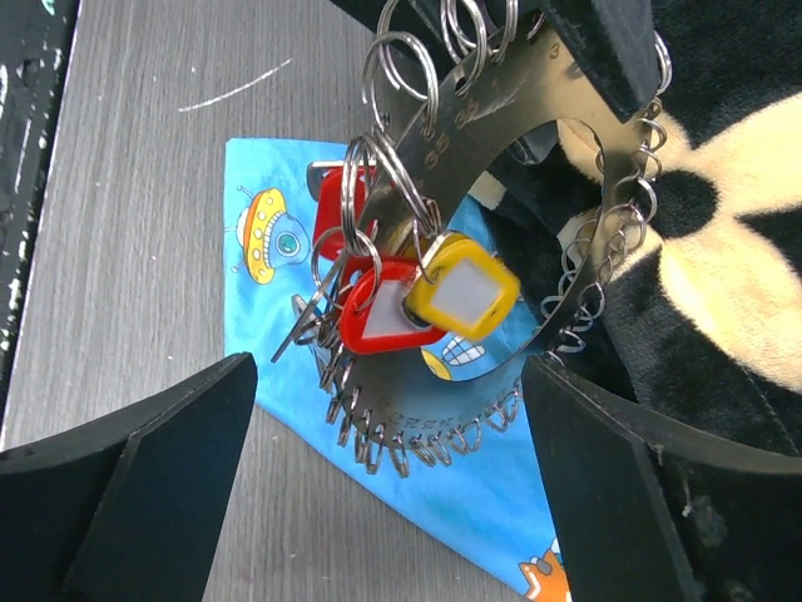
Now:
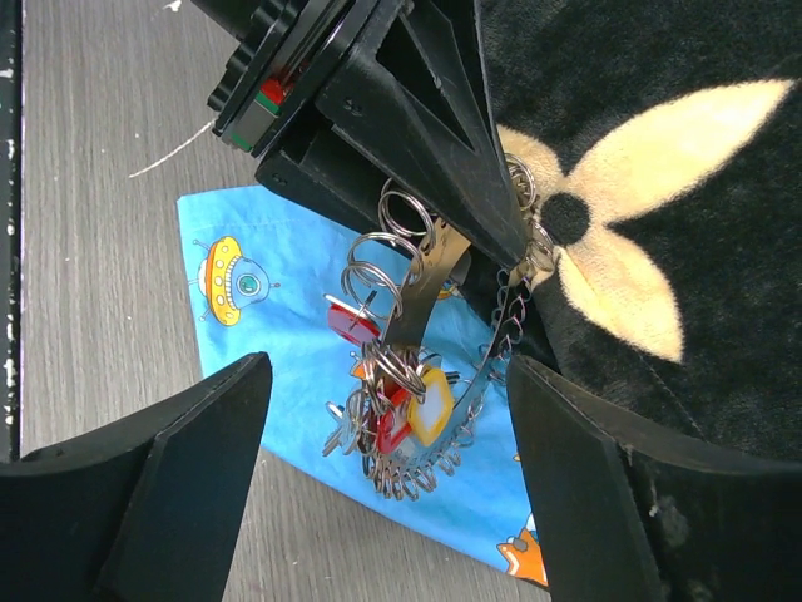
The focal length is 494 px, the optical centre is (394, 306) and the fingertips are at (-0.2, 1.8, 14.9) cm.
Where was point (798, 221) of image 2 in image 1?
out of view
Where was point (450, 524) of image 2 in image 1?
[471, 533]
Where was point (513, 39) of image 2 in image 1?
out of view
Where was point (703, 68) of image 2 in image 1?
out of view
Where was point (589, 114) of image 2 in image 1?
[741, 82]
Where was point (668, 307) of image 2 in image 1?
[800, 326]
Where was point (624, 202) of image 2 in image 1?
[772, 191]
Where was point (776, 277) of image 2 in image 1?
out of view
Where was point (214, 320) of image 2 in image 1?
[247, 274]
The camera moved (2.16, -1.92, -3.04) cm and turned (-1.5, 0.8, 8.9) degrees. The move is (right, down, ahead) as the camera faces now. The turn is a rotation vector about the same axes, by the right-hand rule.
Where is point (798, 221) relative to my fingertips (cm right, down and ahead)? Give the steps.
In image 1: out of view, so can't triangulate
Estimated depth ≈ 16.2 cm
Right of the camera ≈ 13.5 cm
Down from the camera ≈ -2.8 cm
Offset = (right, down, depth) − fingertips = (13.5, -2.8, 16.2) − (-0.2, 1.8, 14.9) = (13.7, -4.6, 1.3) cm
Between the fingers? no
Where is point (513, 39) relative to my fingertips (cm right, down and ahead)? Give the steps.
In image 1: out of view, so can't triangulate
Estimated depth ≈ 20.2 cm
Right of the camera = (x − centre x) × depth / focal length = (513 − 394) × 20.2 / 494 = 4.9 cm
Down from the camera = (y − centre y) × depth / focal length = (39 − 306) × 20.2 / 494 = -10.9 cm
Offset = (right, down, depth) − fingertips = (4.9, -10.9, 20.2) − (-0.2, 1.8, 14.9) = (5.1, -12.7, 5.3) cm
Between the fingers? no
